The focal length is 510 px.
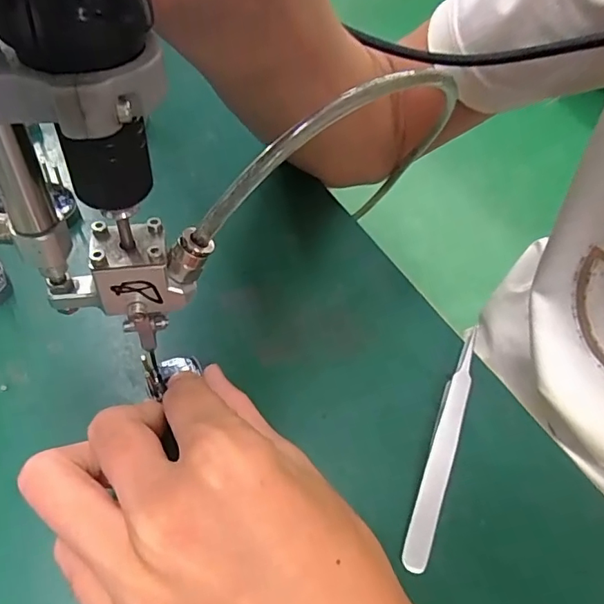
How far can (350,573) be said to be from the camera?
0.14 metres

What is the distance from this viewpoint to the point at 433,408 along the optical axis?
0.23 m

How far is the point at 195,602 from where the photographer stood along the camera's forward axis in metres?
0.12

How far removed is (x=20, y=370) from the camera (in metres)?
0.22

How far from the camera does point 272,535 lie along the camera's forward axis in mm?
129

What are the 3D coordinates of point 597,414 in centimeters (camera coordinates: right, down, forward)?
(18.4, 7.3, 34.0)

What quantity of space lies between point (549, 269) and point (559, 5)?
0.483 feet

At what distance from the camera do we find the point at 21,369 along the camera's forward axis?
8.72 inches

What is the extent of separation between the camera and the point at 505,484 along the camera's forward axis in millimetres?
214

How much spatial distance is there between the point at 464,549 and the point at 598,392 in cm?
19.4

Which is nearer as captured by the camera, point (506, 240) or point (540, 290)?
point (540, 290)

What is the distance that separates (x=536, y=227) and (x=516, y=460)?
110.3 cm

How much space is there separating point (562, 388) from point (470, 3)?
0.23m

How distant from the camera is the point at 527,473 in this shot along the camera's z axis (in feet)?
0.71

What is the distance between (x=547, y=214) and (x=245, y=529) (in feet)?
4.05

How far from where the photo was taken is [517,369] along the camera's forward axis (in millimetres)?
404

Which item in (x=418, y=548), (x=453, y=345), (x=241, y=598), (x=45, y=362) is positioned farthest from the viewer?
(x=453, y=345)

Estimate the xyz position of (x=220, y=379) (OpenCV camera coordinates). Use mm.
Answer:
(-35, 33, 209)

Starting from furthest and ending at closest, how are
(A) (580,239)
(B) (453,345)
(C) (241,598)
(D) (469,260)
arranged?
(D) (469,260) > (A) (580,239) > (B) (453,345) > (C) (241,598)

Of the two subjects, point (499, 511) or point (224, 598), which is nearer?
point (224, 598)

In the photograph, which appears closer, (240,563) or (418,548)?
(240,563)

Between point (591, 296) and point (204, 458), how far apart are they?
0.934 feet

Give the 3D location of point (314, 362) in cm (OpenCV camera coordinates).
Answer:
(0.5, 2.9, 24.4)
